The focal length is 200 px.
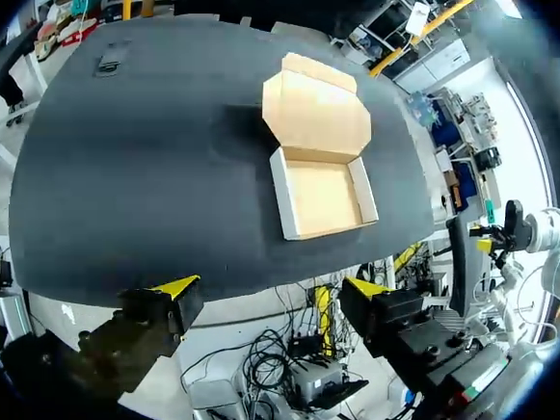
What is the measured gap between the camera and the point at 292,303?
1.072 meters

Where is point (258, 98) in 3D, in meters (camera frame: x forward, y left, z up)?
(0.365, 0.041, 0.224)

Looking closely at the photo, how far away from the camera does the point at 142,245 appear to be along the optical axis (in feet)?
0.737

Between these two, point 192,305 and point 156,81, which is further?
point 156,81

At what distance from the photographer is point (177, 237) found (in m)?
0.250

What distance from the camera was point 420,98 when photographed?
2.654 meters

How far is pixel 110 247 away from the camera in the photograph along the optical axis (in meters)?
0.201

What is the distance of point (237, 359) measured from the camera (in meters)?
0.794

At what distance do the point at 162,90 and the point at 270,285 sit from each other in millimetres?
387

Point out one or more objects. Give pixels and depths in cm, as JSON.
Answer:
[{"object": "box", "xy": [319, 197], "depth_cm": 36.8}]

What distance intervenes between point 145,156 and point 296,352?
1.128m

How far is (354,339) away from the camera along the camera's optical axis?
1.254 meters

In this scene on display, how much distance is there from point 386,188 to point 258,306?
85.5 centimetres

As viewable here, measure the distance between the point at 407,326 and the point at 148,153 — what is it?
1.108 ft

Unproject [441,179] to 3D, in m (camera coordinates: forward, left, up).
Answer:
(2.935, -3.081, 0.558)

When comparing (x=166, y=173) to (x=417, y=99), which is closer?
(x=166, y=173)

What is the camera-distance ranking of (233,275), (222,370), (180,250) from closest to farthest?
1. (180,250)
2. (233,275)
3. (222,370)

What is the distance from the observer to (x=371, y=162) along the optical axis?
0.480 meters
